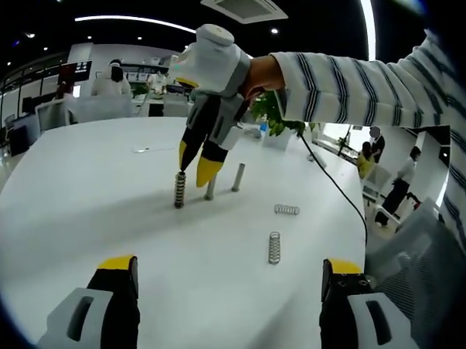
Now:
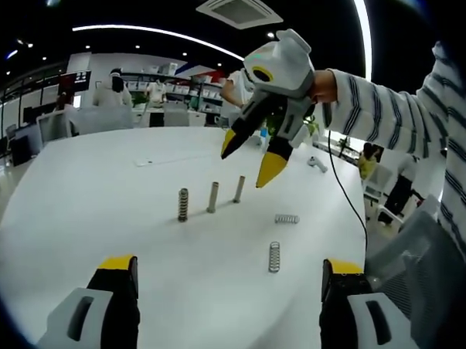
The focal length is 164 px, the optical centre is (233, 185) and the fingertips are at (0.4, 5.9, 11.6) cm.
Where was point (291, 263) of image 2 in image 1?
[291, 254]
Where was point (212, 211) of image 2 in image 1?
[210, 199]
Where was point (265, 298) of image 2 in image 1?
[265, 292]
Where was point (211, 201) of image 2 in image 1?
[209, 189]
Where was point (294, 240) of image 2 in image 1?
[294, 231]
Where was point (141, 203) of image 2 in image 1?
[136, 189]
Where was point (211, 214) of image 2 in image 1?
[209, 201]
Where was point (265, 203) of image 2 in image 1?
[265, 193]
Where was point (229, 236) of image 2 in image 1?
[227, 225]
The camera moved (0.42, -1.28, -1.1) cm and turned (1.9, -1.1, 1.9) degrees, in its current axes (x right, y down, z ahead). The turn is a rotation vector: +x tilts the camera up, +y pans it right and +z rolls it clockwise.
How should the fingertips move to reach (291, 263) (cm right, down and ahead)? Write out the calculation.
In image 1: (291, 254)
Lens distortion: too large to triangulate
Depth by eye ≈ 22.1 cm
Right of the camera ≈ 8.9 cm
Down from the camera ≈ 12.0 cm
From the fingertips = (right, down, depth) − fingertips = (8.9, 12.0, 22.1) − (0.4, 5.9, 11.6) = (8.5, 6.1, 10.5) cm
Between the fingers? no
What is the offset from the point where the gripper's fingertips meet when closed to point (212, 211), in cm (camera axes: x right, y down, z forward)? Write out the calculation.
In image 1: (210, 199)
Lens distortion: small
With the camera's turn undone = (210, 199) rotated by (-1.9, 1.1, -1.9) degrees = (214, 205)
Shift in y = 205 − 211 = -6 px, too small to triangulate
Depth by eye ≈ 29.9 cm
Right of the camera ≈ -4.0 cm
Down from the camera ≈ 4.9 cm
From the fingertips = (right, down, depth) − fingertips = (-4.0, 4.9, 29.9) − (0.4, 5.9, 11.6) = (-4.4, -1.0, 18.3) cm
Between the fingers? no
